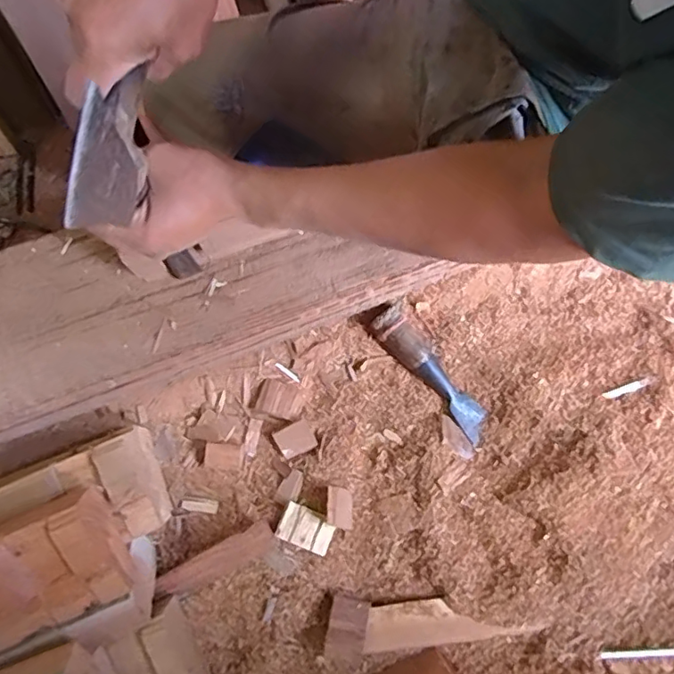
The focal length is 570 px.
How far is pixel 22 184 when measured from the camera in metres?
1.460

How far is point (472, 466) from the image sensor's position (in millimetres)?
702

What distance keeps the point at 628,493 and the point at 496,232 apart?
0.482m

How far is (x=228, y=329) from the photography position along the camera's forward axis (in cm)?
62.8

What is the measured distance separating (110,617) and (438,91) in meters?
0.577

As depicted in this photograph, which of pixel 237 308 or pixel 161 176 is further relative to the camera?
pixel 237 308

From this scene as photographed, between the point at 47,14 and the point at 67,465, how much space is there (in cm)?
98.3

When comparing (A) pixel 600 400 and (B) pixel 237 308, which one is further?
(A) pixel 600 400

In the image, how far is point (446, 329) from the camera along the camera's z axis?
2.453 feet

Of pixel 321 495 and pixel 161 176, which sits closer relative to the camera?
pixel 161 176

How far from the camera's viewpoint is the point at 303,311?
2.089 ft

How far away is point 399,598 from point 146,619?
0.276m

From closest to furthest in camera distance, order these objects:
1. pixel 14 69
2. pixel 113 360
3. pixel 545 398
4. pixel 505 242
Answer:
1. pixel 505 242
2. pixel 113 360
3. pixel 545 398
4. pixel 14 69

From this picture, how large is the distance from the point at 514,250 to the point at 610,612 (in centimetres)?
50.9

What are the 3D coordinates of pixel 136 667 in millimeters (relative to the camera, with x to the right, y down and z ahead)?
(-208, 343, 588)

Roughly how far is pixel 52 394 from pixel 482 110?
510 mm

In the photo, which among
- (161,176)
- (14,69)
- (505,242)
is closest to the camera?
(505,242)

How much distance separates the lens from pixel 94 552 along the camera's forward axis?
535 mm

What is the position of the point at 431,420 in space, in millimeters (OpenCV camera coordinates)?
(119, 106, 717)

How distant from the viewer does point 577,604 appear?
64.5 cm

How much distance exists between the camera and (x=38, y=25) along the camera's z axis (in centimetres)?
112.1

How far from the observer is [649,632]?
637 mm

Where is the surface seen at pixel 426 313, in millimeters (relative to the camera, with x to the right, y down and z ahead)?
(120, -32, 755)
